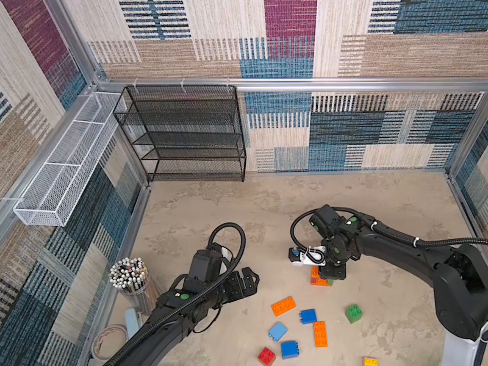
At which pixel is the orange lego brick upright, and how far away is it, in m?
(320, 336), 0.850 m
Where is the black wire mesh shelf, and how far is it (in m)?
(178, 132), 1.119 m
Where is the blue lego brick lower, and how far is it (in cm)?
(290, 349), 81.8 cm
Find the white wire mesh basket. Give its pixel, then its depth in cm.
(56, 188), 73.1 cm
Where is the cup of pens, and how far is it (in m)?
(129, 275), 0.765 m
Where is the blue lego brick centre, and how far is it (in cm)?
(309, 316), 88.6 cm
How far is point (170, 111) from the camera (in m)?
1.05
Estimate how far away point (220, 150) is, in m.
1.19
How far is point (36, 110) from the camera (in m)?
0.74
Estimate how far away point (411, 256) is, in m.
0.55
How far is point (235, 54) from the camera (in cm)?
90.9
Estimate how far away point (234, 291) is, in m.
0.75
